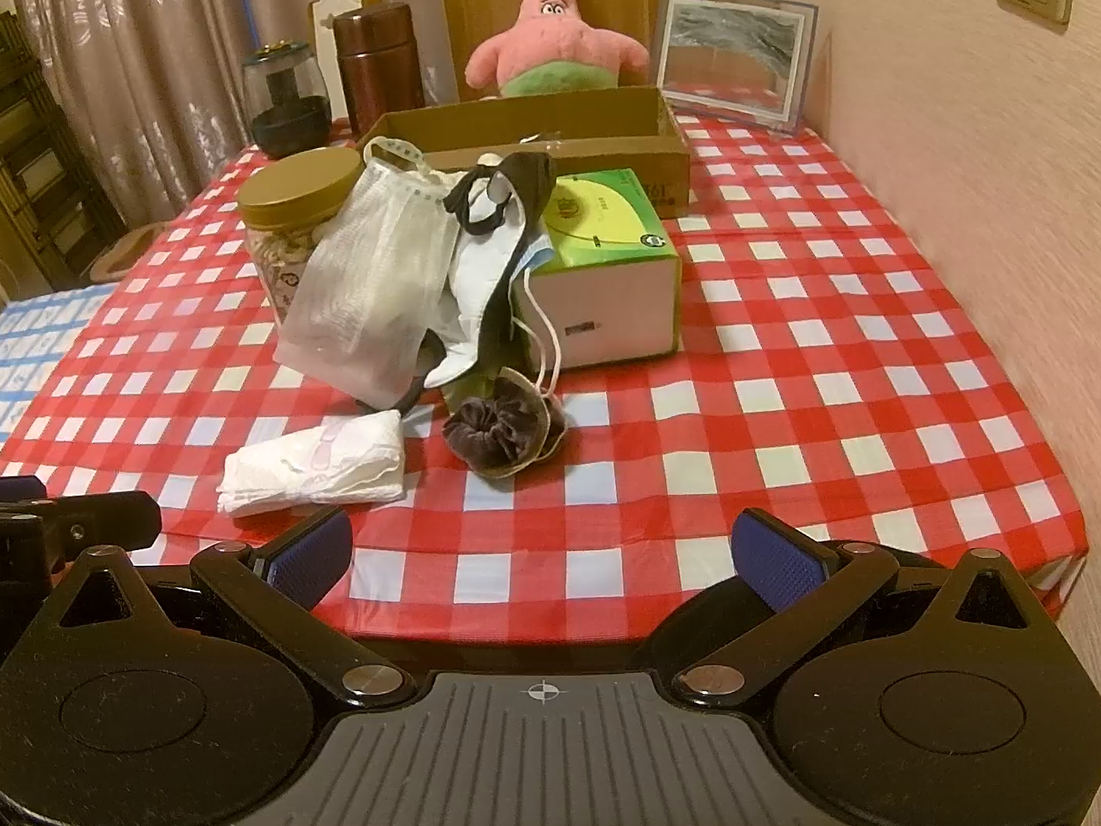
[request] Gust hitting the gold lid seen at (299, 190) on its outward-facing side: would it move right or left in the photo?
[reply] Right.
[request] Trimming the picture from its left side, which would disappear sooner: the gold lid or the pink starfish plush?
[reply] The gold lid.
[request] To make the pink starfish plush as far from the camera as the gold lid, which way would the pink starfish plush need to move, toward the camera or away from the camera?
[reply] Toward the camera.
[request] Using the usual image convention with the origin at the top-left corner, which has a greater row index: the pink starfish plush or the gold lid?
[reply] The gold lid.
